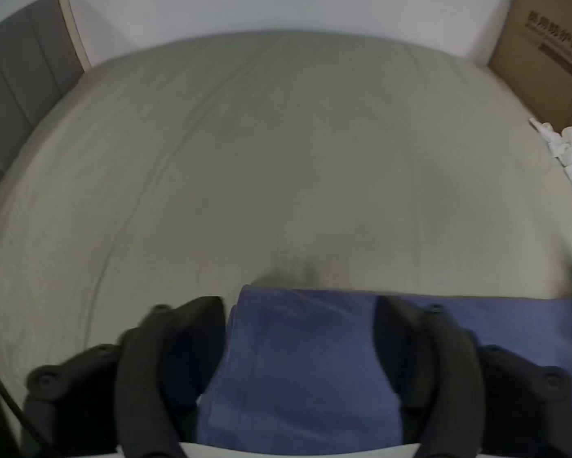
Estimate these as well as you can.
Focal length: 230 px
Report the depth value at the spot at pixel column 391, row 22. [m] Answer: 0.444
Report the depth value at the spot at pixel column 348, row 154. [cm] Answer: 24.1
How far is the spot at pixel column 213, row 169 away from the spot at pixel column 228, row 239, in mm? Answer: 85
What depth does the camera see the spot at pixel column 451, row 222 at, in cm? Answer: 19.9
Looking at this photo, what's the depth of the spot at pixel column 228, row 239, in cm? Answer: 19.6
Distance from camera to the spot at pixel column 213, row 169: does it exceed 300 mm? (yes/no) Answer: No
